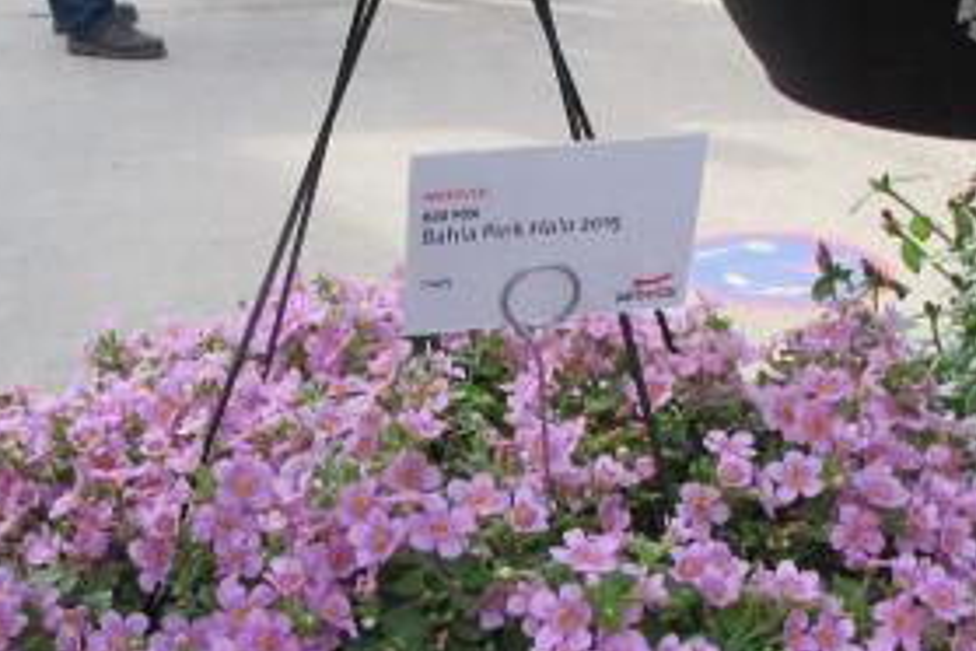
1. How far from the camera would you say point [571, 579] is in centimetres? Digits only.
121
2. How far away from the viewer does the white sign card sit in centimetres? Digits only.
120
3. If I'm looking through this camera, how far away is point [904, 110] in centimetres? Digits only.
121
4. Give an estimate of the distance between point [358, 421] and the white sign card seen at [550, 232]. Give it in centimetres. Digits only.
15
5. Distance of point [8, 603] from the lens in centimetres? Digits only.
122
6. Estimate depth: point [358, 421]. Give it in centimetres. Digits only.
130
